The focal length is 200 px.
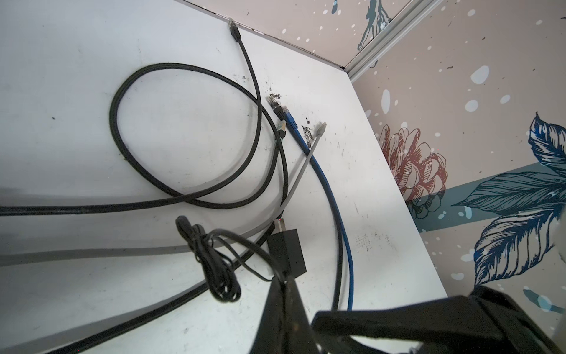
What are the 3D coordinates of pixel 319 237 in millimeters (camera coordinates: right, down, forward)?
(56, 91, 301)

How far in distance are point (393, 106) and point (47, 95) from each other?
0.689m

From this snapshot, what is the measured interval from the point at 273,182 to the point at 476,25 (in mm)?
568

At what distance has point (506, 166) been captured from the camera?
0.423 m

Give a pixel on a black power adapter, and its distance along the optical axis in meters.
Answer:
(286, 254), 0.229 meters

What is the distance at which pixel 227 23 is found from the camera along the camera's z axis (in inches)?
14.41

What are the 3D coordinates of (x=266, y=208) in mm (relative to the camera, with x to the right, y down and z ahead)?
(-21, 45, 265)

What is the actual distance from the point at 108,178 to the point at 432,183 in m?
0.660

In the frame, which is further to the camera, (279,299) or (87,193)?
(87,193)

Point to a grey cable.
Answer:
(302, 172)

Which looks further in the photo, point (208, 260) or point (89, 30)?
point (89, 30)

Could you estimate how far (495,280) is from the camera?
45.4 centimetres

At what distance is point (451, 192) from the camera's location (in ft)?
1.640

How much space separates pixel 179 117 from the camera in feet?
0.793

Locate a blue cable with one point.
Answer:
(331, 196)

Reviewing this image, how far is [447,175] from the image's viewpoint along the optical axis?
0.504m

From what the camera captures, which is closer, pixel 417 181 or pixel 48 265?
pixel 48 265

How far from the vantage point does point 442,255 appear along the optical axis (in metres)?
0.527

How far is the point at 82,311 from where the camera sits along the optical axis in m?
0.142

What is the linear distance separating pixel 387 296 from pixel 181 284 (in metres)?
0.333
